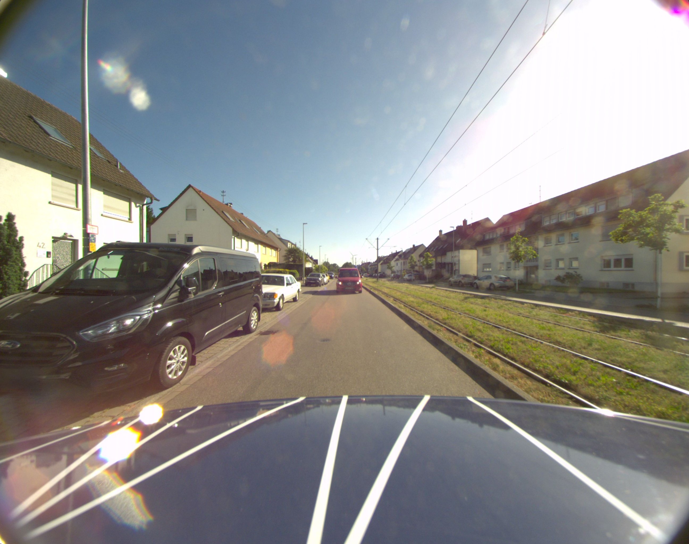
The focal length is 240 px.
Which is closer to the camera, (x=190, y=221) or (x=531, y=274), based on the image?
(x=190, y=221)

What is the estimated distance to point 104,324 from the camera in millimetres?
2683

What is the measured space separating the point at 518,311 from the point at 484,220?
44998mm

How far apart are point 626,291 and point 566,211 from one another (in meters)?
10.5

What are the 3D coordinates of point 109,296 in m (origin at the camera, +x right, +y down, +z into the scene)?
(-3.01, 0.28, 3.08)

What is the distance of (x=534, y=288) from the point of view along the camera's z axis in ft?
73.6

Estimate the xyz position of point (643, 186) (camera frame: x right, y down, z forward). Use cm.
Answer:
(2413, -711, 1958)

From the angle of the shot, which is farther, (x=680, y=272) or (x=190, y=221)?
(x=190, y=221)

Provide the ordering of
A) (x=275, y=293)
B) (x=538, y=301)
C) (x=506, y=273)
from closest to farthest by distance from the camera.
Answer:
(x=275, y=293) < (x=538, y=301) < (x=506, y=273)

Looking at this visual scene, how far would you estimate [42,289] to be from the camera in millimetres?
3331

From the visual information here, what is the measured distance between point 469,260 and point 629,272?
92.9ft

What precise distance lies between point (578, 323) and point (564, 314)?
194cm

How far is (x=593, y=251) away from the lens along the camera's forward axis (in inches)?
882

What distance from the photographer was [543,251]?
28.1 m

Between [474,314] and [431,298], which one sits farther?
[431,298]

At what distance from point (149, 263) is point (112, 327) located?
1266mm

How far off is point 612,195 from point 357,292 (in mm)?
23631

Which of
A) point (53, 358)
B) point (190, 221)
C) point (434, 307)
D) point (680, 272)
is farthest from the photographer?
point (190, 221)

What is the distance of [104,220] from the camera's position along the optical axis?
12049 mm

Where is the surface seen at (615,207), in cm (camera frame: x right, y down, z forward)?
(2334, -584, 2096)

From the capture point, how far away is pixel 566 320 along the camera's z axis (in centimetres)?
819

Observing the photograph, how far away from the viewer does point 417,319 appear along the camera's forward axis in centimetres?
843

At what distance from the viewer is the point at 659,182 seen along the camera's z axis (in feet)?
63.4
